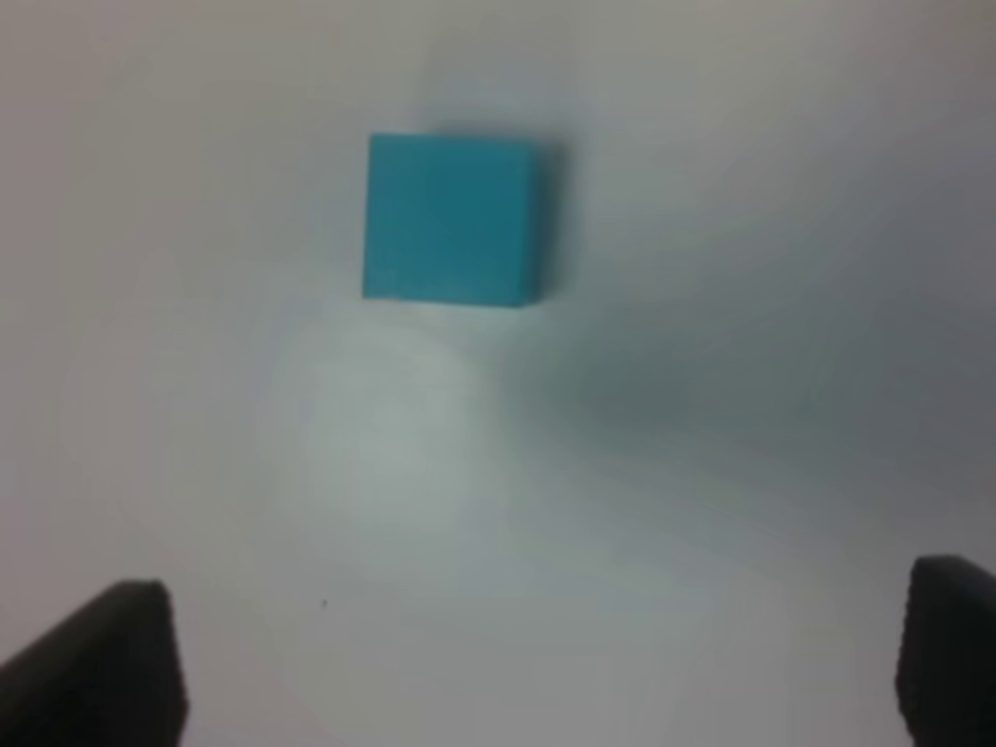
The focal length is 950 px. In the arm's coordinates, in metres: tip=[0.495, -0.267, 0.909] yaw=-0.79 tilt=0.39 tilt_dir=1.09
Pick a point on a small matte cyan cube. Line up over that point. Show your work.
Small matte cyan cube: at (455, 217)
Spot straight below the gripper: (556, 468)
Gap right in the image ≈ -0.023 m
Gap up in the image ≈ 0.065 m
Image right, in the arm's axes = (cos(yaw), sin(yaw)) = (cos(-0.79), sin(-0.79)) = (0.704, -0.710)
Image up, in the arm's axes = (-sin(yaw), cos(yaw)) = (0.710, 0.704)
Move = gap right × image right + gap up × image up = -0.023 × (0.704, -0.710) + 0.065 × (0.710, 0.704) = (0.030, 0.062) m
New position = tip + move = (0.495, -0.267) + (0.030, 0.062) = (0.525, -0.205) m
Length of the move = √(0.030² + 0.062²) = 0.069 m
Lined up before the move (within 0.02 m)? 0.069 ≥ 0.02, so no
